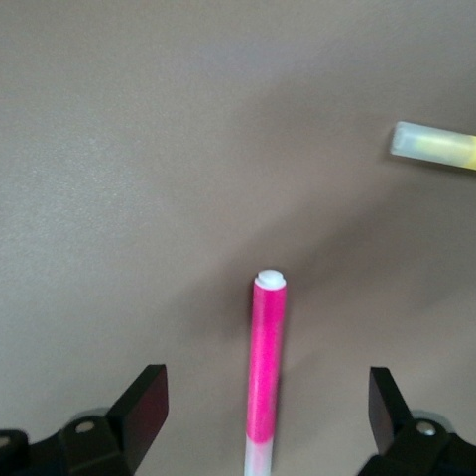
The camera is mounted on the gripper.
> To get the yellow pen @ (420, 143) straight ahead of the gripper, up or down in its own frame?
up
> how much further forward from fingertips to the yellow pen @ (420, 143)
25 mm
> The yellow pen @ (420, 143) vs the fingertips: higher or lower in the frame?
higher
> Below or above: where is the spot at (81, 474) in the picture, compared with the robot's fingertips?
below
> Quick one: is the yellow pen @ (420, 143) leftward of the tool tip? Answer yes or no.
no
